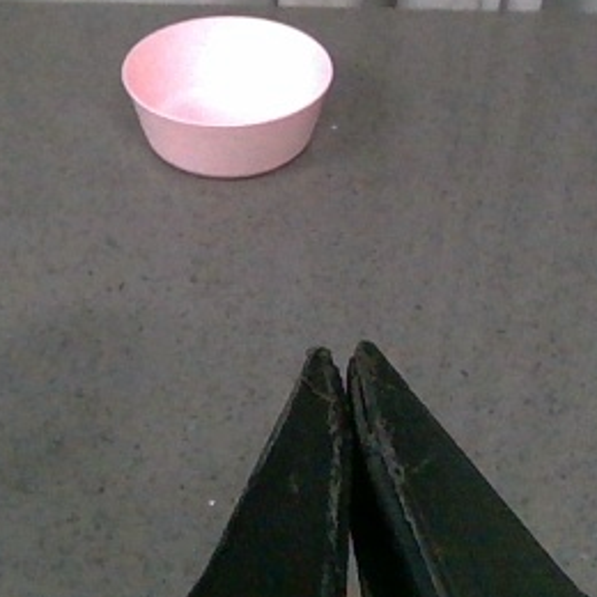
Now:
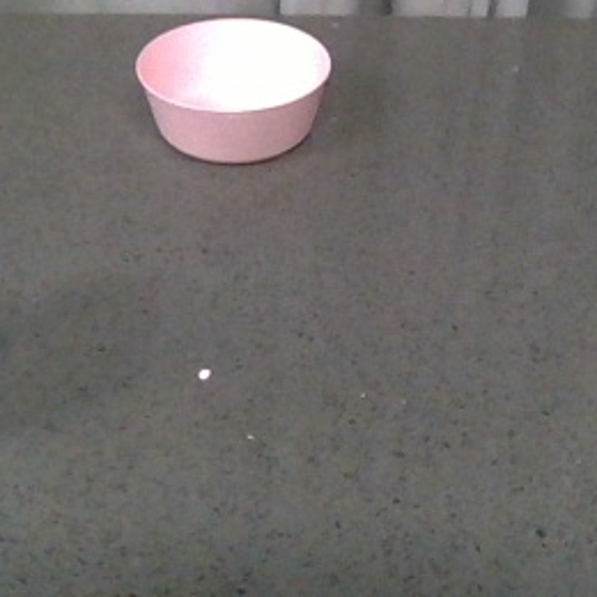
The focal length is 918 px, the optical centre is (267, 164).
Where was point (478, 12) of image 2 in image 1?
[490, 5]
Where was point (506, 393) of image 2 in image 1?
[520, 452]
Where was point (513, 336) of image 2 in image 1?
[527, 384]
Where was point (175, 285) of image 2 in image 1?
[162, 320]
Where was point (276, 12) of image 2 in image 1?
[275, 3]
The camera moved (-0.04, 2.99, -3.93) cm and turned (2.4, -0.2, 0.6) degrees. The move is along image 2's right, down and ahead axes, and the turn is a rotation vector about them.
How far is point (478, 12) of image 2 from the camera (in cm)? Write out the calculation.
Match in image 1: (490, 5)
Lens distortion: small
Corrected for the turn = (490, 5) rotated by (-2.4, 0.2, -0.6) degrees = (490, 42)
Disparity in y = 42 − 12 = 30 px
Pixels from centre = 42 − 164 = -122 px
Depth = (focal length × move down − pixels from centre × move ahead) ÷ disparity = (918 × 2.99 − (-122) × (-3.93)) ÷ 30 = (2744.82 − 479.46) ÷ 30 = 2265.36 ÷ 30 = 75.5 cm
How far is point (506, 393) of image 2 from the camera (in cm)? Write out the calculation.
Match in image 1: (520, 452)
Lens distortion: small
Corrected for the turn = (520, 452) rotated by (-2.4, 0.2, -0.6) degrees = (530, 492)
Disparity in y = 492 − 393 = 99 px
Pixels from centre = 492 − 164 = 328 px
Depth = (focal length × move down − pixels from centre × move ahead) ÷ disparity = (918 × 2.99 − 328 × (-3.93)) ÷ 99 = (2744.82 − (-1289.04)) ÷ 99 = 4033.86 ÷ 99 = 40.7 cm
